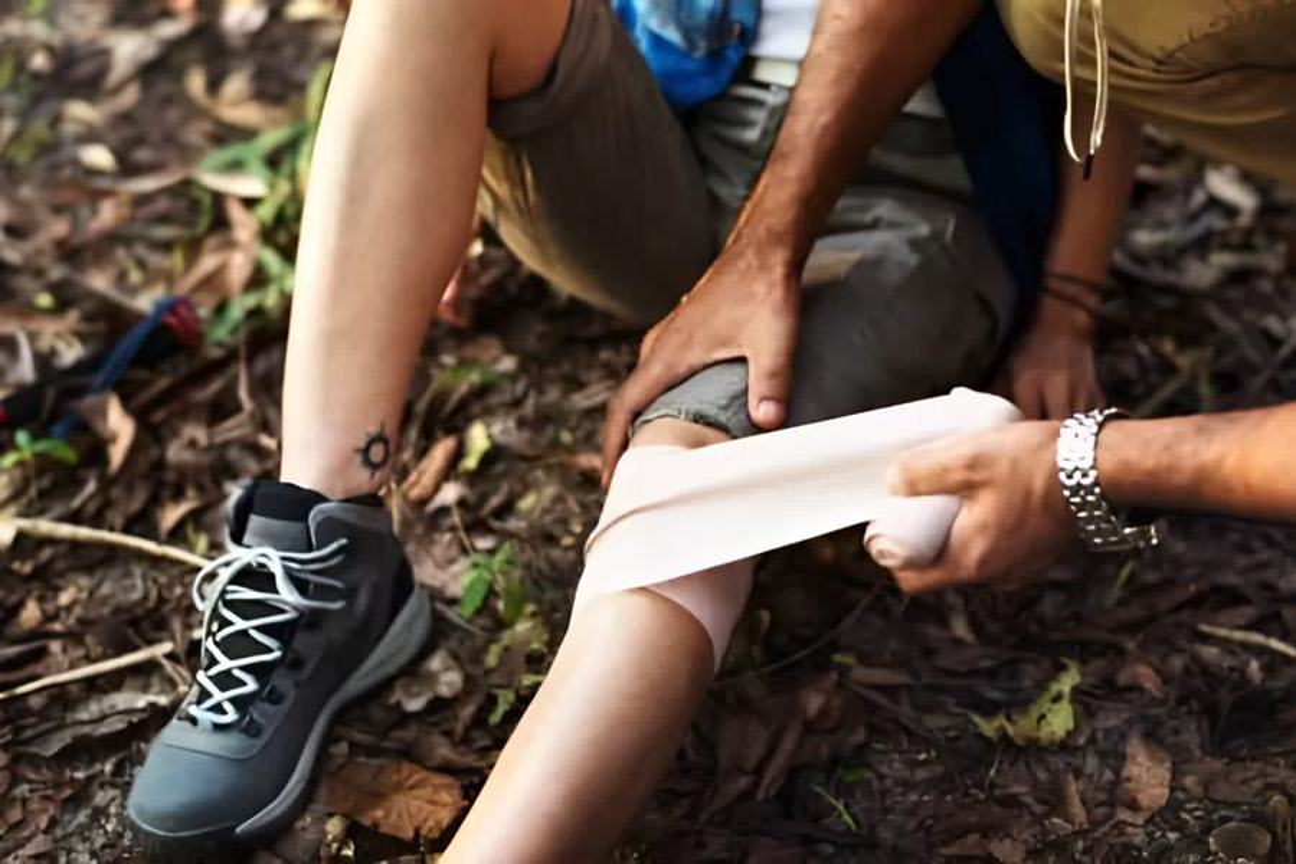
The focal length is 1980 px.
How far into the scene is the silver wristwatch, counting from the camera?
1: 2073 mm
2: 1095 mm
2
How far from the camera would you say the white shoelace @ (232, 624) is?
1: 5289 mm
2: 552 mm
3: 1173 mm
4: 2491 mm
3
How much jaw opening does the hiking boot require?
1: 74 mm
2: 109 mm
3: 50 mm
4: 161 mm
2
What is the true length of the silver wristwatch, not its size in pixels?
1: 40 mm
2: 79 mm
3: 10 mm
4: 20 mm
2
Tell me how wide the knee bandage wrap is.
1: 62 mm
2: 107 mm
1
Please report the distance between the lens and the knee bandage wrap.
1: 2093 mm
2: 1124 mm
2
